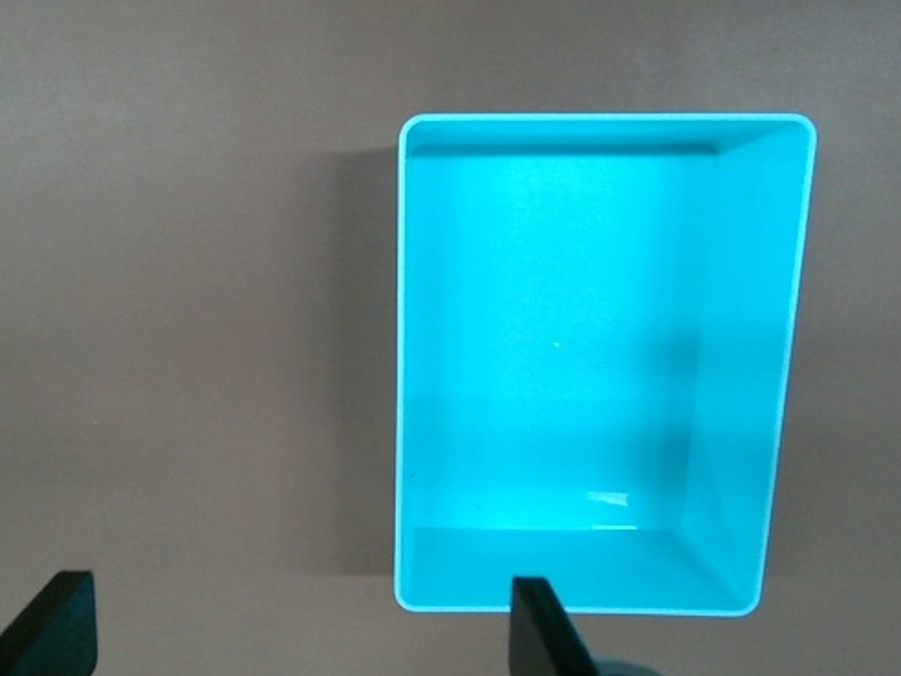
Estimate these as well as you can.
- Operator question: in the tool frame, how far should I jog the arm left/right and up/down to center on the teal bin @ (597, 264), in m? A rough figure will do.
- It's 0.18 metres to the right and 0.07 metres up.
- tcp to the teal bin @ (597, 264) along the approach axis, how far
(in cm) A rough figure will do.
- About 33 centimetres.
